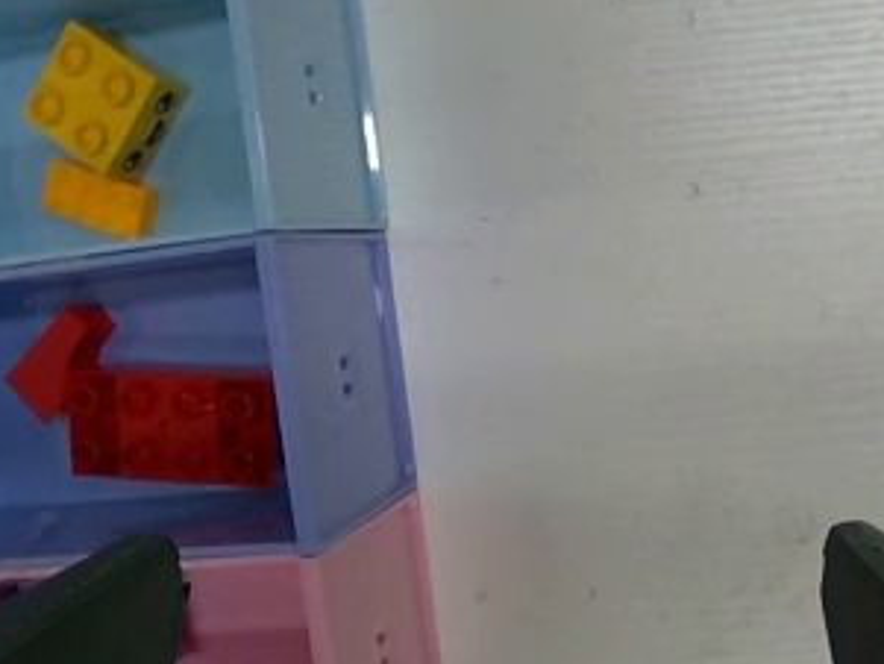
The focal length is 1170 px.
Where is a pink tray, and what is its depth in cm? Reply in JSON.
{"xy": [283, 659], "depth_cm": 35.2}
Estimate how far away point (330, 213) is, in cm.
29.2
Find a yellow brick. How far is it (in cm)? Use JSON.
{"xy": [101, 101], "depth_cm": 31.8}
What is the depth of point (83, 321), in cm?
33.4
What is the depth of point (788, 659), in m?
0.321
